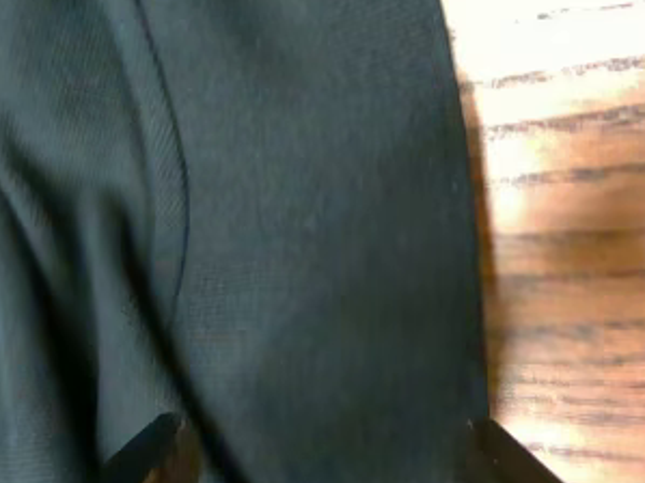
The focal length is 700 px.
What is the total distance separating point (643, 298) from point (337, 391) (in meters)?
0.059

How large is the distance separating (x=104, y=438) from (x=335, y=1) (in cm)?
9.5

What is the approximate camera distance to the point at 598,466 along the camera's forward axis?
13.2 cm

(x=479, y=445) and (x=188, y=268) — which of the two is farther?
(x=188, y=268)

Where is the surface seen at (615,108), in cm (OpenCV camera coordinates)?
(5.1, -2.3, 12.0)

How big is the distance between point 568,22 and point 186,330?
0.302 feet

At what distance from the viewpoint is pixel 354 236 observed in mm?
134

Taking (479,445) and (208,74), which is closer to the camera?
(479,445)

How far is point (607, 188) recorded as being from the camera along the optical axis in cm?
12.3

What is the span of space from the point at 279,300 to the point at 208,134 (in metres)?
0.035

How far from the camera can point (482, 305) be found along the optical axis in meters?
0.132

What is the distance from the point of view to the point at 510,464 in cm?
7.7

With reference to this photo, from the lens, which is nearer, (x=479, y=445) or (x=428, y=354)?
(x=479, y=445)

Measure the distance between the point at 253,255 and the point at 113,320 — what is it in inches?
1.19

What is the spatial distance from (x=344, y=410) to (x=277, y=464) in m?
0.018

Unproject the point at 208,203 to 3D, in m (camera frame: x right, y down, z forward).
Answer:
(-0.022, -0.008, 0.137)

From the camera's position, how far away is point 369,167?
0.433 feet

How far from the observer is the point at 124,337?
138 millimetres

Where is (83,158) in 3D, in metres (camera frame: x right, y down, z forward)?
(-0.048, -0.017, 0.138)

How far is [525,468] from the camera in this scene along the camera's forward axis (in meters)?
0.077

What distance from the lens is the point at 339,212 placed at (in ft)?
0.439
